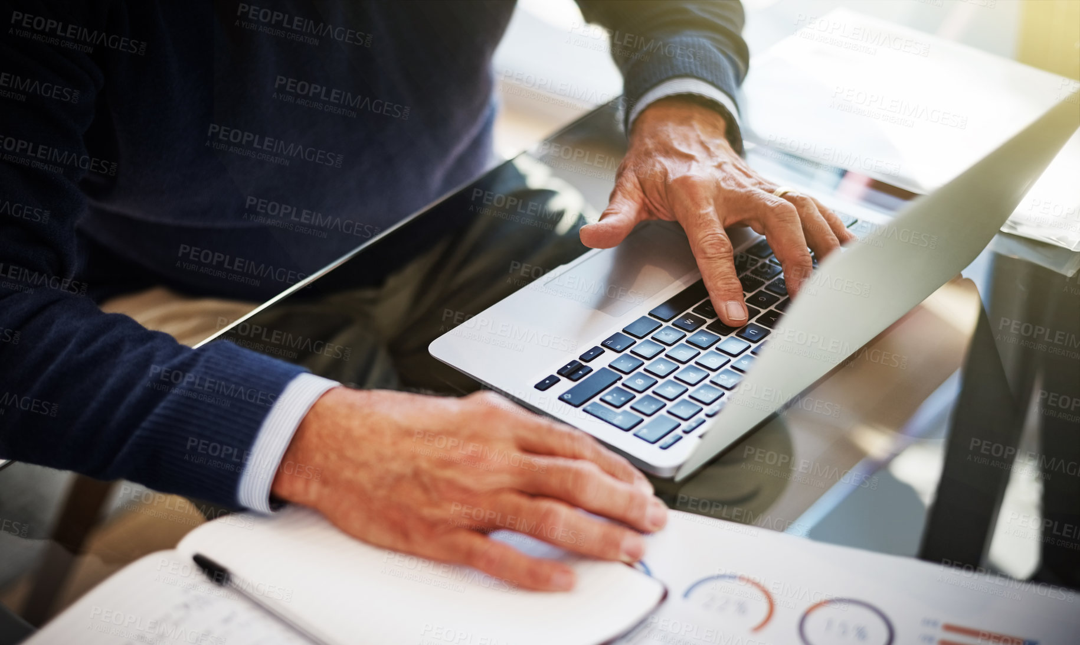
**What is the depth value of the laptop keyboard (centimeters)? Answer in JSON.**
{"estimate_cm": 48.2}

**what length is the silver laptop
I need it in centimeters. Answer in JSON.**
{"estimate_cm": 35.6}

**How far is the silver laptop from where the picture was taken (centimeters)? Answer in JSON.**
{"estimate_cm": 47.2}

